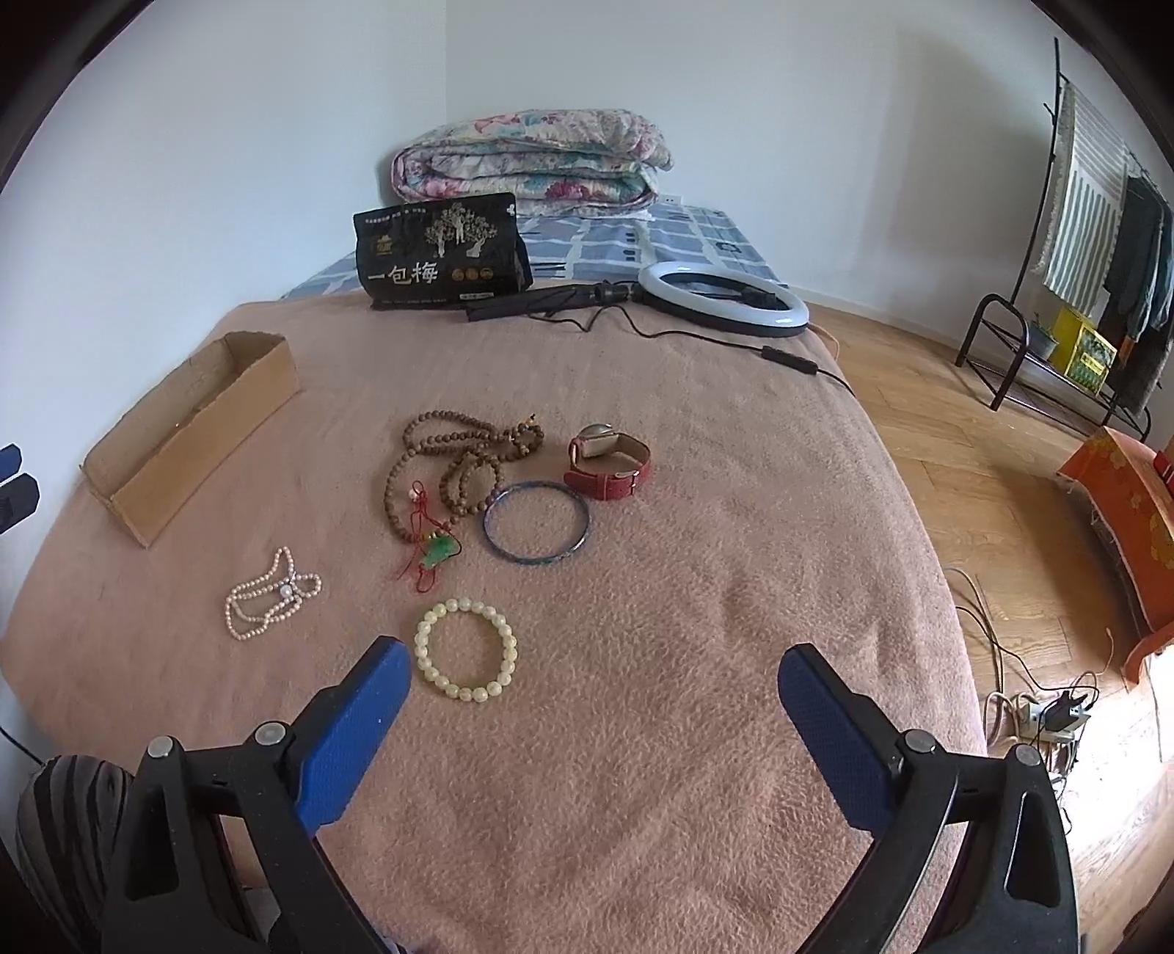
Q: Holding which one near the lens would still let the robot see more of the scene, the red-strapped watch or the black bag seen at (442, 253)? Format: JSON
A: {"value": "the red-strapped watch"}
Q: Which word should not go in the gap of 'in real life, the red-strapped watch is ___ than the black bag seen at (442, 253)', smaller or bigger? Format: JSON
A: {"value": "bigger"}
